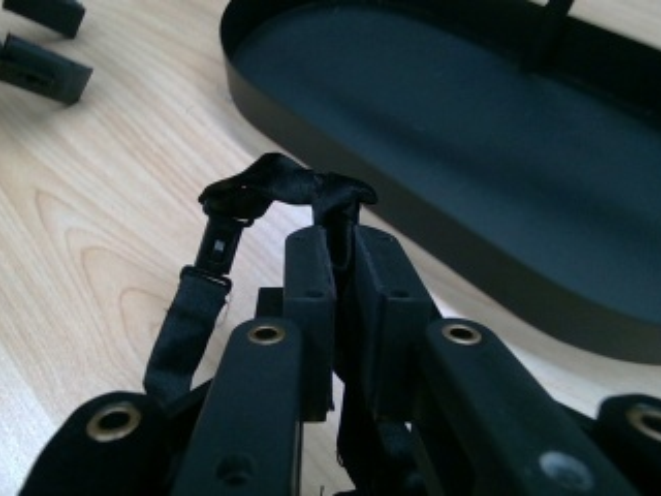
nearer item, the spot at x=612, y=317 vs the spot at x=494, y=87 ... the spot at x=612, y=317
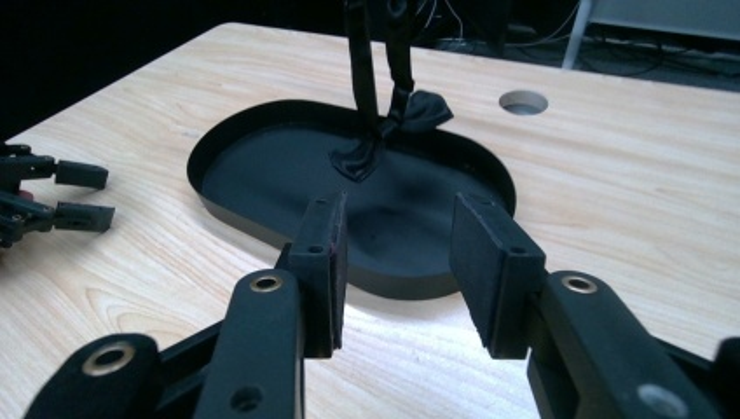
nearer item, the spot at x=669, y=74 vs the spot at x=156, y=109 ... the spot at x=156, y=109
